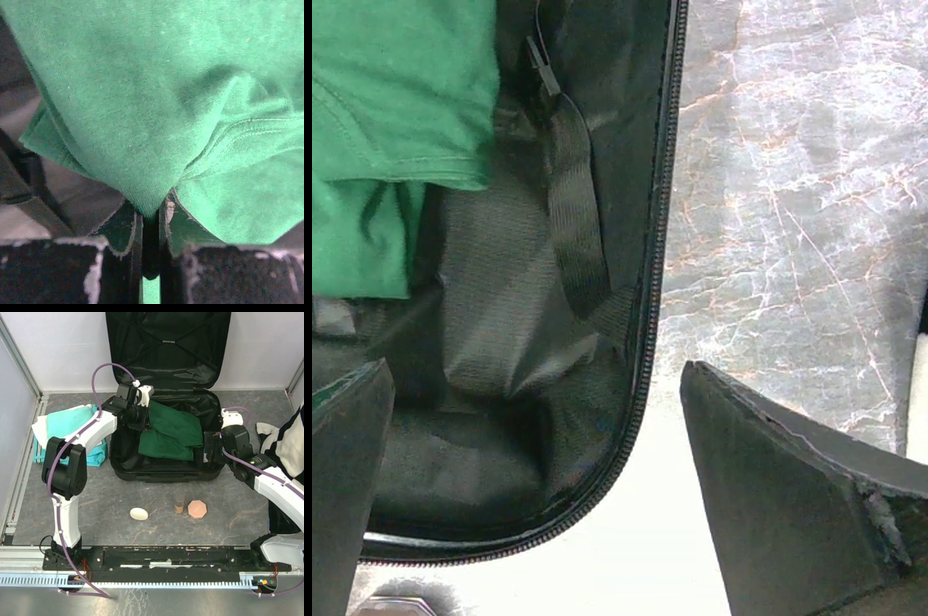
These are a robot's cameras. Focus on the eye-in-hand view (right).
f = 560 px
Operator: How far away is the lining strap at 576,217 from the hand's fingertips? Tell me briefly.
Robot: About 12.3 cm from the lining strap at 576,217.
